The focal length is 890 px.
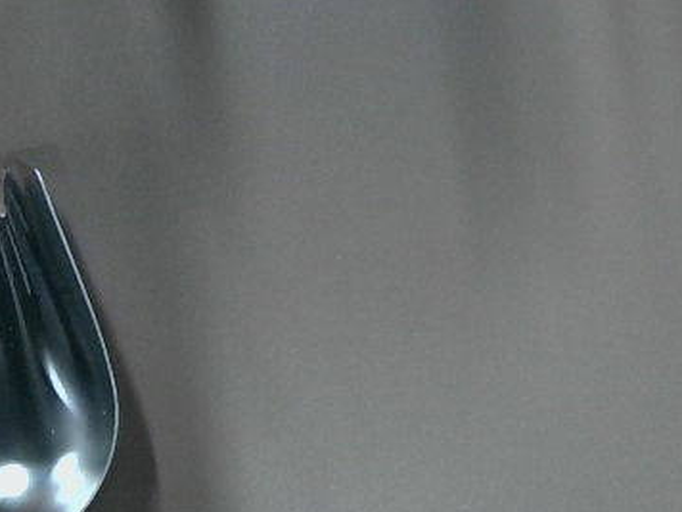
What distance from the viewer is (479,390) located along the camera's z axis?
33.9 cm

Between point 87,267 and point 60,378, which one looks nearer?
point 60,378

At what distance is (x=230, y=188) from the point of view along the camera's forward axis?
0.341 m

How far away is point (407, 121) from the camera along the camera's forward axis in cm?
34.1

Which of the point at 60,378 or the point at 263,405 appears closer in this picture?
the point at 60,378

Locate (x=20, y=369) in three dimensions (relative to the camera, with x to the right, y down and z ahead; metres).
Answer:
(-0.117, 0.041, 0.316)

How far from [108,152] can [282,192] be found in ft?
0.225

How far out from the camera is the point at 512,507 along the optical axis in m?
0.338

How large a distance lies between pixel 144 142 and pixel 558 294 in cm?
16.8

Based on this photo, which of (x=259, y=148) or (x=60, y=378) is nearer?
(x=60, y=378)

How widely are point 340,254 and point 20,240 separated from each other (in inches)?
4.73

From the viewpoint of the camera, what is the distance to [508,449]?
33.9cm

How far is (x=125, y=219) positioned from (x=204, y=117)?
49 mm

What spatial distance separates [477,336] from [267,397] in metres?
0.084

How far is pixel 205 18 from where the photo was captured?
1.123 ft

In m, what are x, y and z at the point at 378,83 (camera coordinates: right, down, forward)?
(0.014, -0.065, 0.342)

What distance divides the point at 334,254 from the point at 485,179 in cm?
6.4

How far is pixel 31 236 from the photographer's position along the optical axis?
12.96 inches

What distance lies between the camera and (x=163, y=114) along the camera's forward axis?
34.1 cm

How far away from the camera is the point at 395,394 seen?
339mm

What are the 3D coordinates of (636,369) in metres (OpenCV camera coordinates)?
(0.112, 0.043, 0.339)
